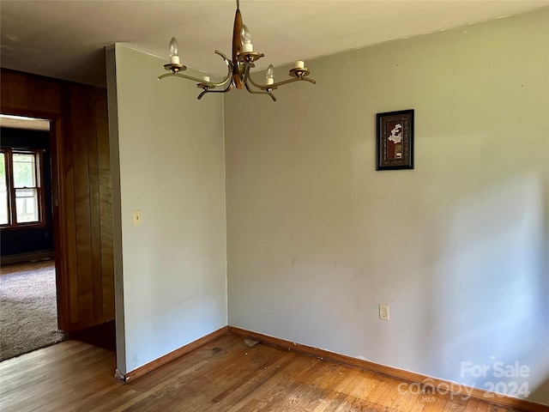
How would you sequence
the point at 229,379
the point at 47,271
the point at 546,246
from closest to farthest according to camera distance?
the point at 546,246
the point at 229,379
the point at 47,271

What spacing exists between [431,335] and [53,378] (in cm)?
264

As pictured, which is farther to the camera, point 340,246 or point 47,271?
point 47,271

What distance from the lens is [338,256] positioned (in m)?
2.77

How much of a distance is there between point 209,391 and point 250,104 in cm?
223

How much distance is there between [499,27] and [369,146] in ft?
3.31

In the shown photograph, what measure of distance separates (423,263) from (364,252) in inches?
16.0

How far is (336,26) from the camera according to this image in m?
2.23

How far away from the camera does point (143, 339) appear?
269 centimetres

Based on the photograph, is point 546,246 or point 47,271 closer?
point 546,246

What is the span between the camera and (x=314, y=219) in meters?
2.87

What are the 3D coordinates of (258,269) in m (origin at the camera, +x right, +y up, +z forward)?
(-0.14, -0.56, 3.20)

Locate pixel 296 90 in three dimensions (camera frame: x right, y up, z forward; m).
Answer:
(0.17, 0.91, 2.89)

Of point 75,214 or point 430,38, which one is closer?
point 430,38

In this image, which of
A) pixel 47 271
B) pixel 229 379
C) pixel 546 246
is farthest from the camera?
pixel 47 271

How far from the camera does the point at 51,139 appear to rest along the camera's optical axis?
334 centimetres

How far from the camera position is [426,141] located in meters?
2.39

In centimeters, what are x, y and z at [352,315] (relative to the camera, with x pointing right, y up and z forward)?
(58, -82, 274)

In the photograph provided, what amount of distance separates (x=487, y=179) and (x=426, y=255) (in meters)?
0.60

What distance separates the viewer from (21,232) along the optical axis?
650cm

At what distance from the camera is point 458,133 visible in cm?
229

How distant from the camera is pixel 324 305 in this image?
2857 millimetres

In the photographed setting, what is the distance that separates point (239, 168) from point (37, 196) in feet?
17.7
